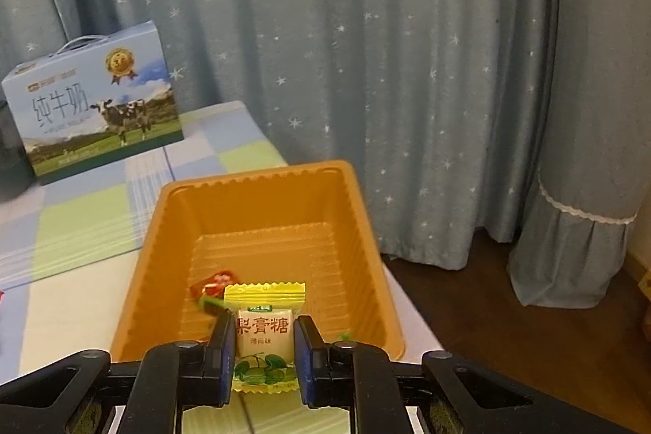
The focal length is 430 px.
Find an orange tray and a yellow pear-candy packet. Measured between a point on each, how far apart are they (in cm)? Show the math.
Orange tray: at (295, 223), depth ≈ 49.6 cm
Yellow pear-candy packet: at (266, 308), depth ≈ 14.0 cm
Gap in the image plane ≈ 4.4 cm
Depth gap = 49.6 − 14.0 = 35.6 cm
Straight-line distance = √(gap in the image plane² + depth gap²) = √(4.4² + 35.6²) = 35.9 cm
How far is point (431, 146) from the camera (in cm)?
115.4
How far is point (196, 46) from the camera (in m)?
0.842
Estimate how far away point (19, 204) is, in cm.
64.4
